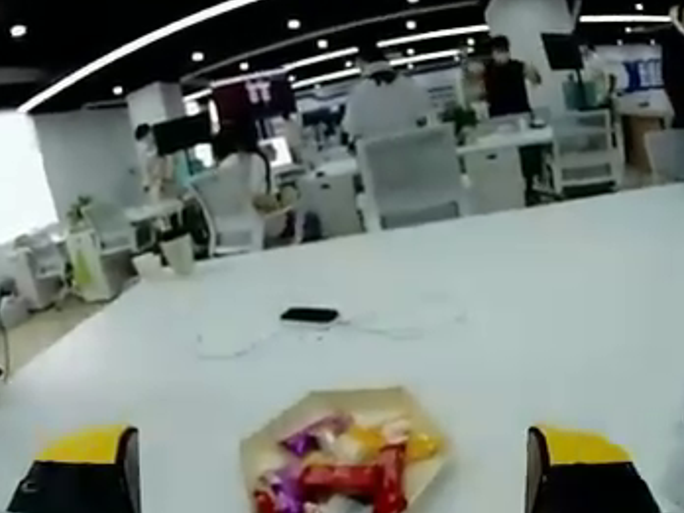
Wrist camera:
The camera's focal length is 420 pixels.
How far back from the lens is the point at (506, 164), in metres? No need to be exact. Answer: Around 2.67 metres.
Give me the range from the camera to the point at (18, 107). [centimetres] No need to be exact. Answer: Around 400 centimetres.
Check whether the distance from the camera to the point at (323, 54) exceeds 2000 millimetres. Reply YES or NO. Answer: YES.
